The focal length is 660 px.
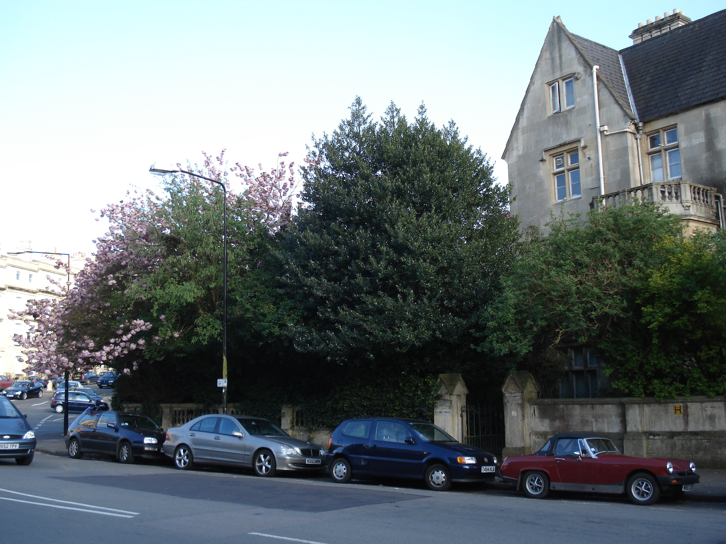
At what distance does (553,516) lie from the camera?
986 centimetres

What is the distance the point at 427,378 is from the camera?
18.1 metres

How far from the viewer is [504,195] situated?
19456 millimetres

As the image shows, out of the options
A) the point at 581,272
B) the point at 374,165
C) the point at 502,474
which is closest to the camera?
the point at 502,474

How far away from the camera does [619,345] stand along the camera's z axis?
1616 centimetres

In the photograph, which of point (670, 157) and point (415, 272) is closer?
point (415, 272)

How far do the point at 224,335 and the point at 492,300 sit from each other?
306 inches

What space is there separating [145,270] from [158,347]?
99.0 inches

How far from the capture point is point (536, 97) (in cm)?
2490

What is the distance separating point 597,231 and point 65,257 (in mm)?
59854

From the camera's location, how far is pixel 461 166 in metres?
18.8

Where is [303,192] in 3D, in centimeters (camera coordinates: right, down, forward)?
(-179, -240, 1989)

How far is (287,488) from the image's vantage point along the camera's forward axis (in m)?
13.2

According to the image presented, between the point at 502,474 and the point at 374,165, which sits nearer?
the point at 502,474

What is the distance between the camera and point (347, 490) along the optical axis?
42.6 ft

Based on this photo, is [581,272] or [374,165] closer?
[581,272]

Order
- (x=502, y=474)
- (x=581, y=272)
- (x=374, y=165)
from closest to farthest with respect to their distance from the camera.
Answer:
1. (x=502, y=474)
2. (x=581, y=272)
3. (x=374, y=165)

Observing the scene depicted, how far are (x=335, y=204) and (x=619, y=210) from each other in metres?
7.34

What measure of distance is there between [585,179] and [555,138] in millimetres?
2112

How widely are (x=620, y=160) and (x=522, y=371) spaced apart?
28.8 feet

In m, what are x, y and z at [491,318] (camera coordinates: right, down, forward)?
(3.20, 1.15, 16.48)

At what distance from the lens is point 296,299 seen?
736 inches

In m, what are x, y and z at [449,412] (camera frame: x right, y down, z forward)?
(2.32, 3.77, 17.67)
